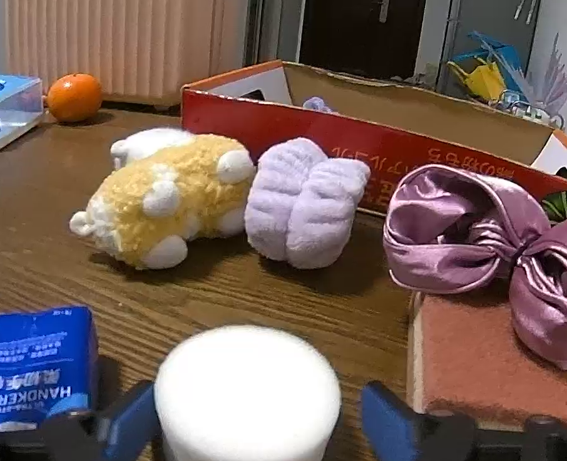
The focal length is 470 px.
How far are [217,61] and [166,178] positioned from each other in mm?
376

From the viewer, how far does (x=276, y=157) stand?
0.26 meters

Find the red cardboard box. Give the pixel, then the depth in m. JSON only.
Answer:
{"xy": [387, 141], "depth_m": 0.304}

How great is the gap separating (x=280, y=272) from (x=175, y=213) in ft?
0.22

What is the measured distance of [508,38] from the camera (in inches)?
100.71

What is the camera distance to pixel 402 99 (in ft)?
1.66

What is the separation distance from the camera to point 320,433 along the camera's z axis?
11.0 centimetres

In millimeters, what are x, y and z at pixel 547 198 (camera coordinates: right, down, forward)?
(179, -26, 281)

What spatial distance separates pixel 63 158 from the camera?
0.39m

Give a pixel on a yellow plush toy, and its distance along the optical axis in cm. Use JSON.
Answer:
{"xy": [168, 204], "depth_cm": 22.8}

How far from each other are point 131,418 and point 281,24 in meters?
4.36

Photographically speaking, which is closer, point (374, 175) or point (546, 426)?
point (546, 426)

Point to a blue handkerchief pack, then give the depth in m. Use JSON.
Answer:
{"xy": [27, 367], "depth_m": 0.141}

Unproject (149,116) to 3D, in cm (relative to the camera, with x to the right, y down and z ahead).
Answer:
(-15.5, -13.7, 52.5)

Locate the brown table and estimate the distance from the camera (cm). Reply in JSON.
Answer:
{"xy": [30, 204], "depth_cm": 30.7}

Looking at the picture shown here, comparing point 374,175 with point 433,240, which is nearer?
point 433,240

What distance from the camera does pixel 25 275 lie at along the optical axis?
0.23 meters

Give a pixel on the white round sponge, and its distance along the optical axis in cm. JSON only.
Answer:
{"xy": [248, 414], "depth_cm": 11.0}

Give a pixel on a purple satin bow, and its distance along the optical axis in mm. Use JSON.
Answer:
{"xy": [512, 245], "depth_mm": 190}

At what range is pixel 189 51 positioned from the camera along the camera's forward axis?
501 mm

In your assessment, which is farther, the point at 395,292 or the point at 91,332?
the point at 395,292

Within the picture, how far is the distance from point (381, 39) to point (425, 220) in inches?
188.01

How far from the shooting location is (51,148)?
412mm
